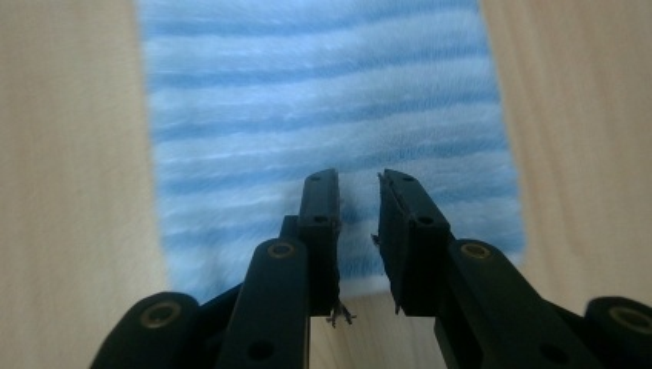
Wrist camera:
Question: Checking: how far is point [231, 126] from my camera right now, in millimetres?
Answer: 143 mm

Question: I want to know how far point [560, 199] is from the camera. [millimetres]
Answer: 155 mm

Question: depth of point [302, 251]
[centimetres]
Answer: 7.3 cm

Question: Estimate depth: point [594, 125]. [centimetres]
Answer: 15.9 cm

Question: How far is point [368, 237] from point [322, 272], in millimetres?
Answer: 62 mm

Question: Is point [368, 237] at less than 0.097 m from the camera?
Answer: no

